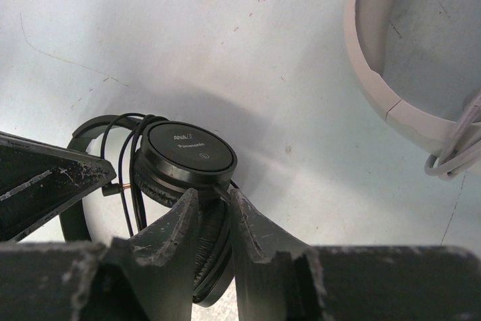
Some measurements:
Gripper needs to go left or right to reach the white headphones at (442, 136)?
Right
In 3D, how far are the fingertips from the small black headphones at (185, 160)?
About 3.3 cm
Compute the distance along the gripper's forward axis from the finger tips to the white headphones at (442, 136).
About 1.4 cm
